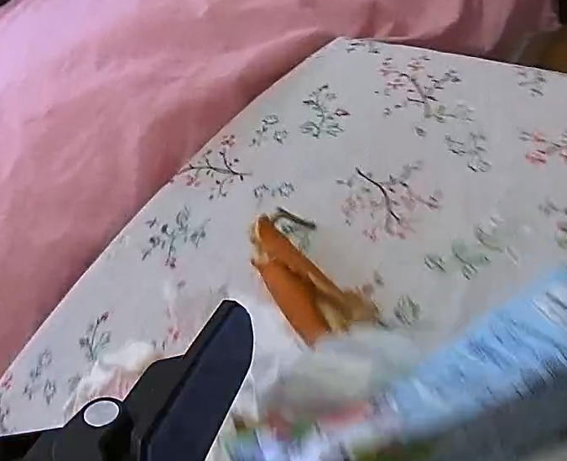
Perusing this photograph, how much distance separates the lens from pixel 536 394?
0.392 feet

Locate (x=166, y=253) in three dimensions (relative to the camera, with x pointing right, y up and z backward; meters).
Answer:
(-0.065, -0.013, -0.281)

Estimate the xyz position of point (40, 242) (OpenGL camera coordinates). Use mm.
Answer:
(-150, -11, -292)

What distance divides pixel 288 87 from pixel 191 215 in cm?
11.7

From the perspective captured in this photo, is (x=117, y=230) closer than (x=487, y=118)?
No

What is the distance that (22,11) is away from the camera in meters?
0.600

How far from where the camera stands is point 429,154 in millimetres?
267

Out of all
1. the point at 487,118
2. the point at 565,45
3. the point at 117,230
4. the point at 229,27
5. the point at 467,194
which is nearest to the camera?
the point at 467,194

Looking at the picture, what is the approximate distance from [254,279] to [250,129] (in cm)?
11.6

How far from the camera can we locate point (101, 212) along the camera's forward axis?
1.001 ft

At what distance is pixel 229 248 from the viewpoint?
0.269m

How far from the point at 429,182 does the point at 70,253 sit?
0.695 ft

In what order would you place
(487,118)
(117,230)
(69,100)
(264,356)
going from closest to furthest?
1. (264,356)
2. (487,118)
3. (117,230)
4. (69,100)

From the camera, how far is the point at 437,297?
0.213 meters

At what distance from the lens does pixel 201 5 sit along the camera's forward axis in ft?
1.265

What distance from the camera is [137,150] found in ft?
1.046

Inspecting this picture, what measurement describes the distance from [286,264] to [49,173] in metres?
0.184

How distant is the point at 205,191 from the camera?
0.303 metres

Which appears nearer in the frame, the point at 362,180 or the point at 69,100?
the point at 362,180

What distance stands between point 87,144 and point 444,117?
0.227 metres

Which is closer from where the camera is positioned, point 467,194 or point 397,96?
point 467,194

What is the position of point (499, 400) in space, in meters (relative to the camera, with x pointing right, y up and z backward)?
(0.052, -0.045, -0.119)

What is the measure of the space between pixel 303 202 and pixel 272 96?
0.343 ft
